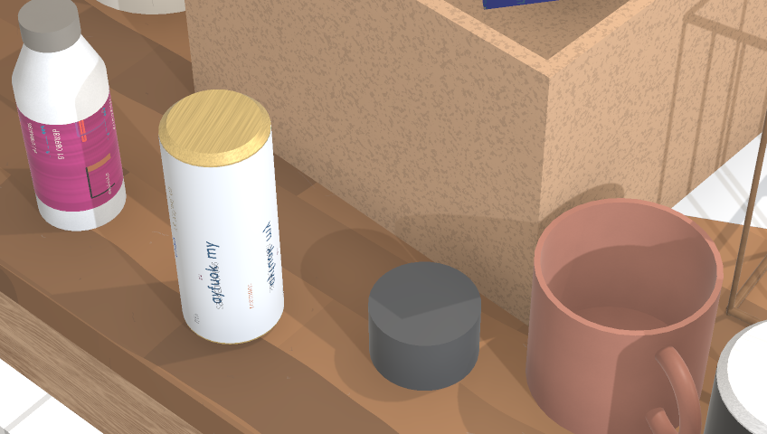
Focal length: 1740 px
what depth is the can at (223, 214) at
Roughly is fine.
82 centimetres
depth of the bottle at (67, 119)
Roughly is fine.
90 centimetres
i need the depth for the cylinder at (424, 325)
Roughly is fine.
86 centimetres
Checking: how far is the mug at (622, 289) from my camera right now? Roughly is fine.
89 centimetres
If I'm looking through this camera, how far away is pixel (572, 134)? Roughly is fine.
82 centimetres
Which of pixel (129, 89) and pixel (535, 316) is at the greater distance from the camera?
pixel (129, 89)
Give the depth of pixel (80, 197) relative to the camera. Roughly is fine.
93 centimetres
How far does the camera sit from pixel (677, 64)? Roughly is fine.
87 centimetres
